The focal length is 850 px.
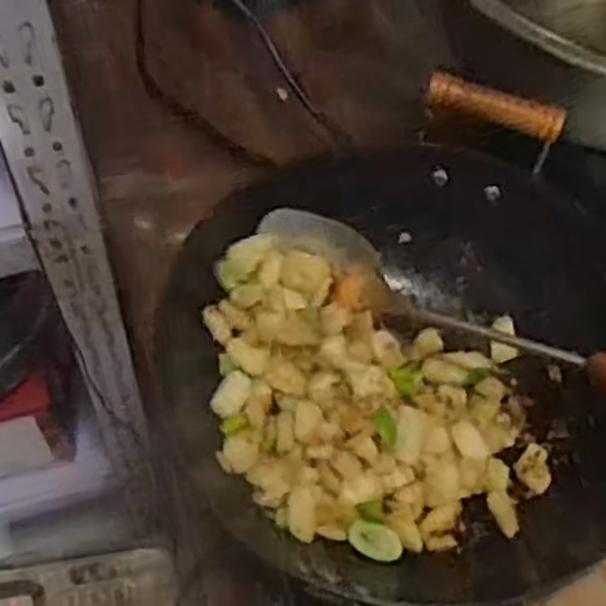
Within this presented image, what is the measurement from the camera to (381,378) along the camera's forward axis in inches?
23.28

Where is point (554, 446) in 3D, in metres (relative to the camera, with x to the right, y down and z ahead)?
(0.172, 0.098, 0.597)

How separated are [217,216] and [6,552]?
0.93 metres

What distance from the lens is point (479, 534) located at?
0.57 metres

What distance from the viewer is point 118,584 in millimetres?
753

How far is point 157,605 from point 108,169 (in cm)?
41.6

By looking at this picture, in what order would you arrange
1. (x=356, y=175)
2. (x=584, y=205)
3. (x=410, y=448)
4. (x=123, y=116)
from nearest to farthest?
(x=410, y=448)
(x=356, y=175)
(x=584, y=205)
(x=123, y=116)

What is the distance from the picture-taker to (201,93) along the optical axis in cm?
88.7

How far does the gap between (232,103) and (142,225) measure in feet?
0.56

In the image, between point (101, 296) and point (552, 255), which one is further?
point (552, 255)

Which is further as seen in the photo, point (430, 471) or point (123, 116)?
point (123, 116)

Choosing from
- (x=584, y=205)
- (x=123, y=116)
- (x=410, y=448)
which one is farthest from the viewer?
(x=123, y=116)

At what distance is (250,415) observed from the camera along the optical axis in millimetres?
577

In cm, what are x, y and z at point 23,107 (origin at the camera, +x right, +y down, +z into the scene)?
(-17.6, -12.4, 52.8)

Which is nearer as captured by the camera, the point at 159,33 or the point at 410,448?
the point at 410,448

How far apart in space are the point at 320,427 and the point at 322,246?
0.420 ft

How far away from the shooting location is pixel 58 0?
0.98 m

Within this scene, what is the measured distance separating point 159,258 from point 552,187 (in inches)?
14.39

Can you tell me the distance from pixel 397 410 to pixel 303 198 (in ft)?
0.74

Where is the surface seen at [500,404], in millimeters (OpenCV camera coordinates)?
(139, 72, 615)

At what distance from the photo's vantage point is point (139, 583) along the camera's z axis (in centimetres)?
75.2

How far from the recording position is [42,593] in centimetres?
74.5

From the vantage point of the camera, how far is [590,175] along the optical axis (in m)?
0.78
